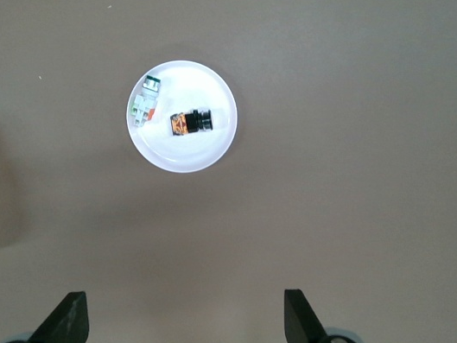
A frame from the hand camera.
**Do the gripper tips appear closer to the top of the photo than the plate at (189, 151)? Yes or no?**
No

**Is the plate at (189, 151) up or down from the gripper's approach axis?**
Up

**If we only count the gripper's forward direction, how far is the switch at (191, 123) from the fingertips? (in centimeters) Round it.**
40 cm

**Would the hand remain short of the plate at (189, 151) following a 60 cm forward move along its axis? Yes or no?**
No

